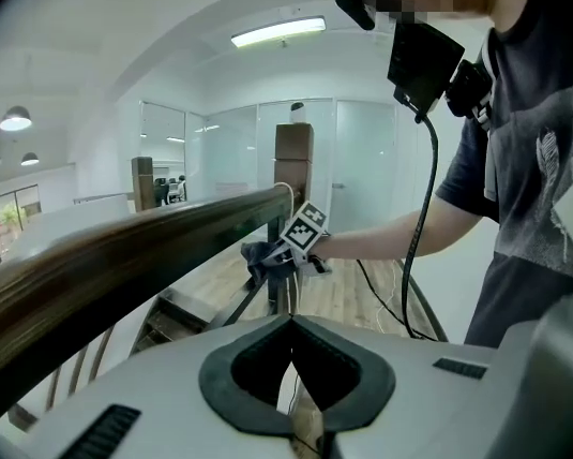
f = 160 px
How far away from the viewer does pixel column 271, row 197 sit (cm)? about 37.2 centimeters
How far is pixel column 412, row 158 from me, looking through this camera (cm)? about 168.5 centimeters
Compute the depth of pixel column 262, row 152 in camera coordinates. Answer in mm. about 2503 millimeters
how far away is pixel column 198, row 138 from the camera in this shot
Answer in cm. about 276.7 centimeters
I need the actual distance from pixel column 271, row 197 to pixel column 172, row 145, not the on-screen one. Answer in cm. about 315.4 centimeters
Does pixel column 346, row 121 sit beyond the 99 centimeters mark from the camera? yes
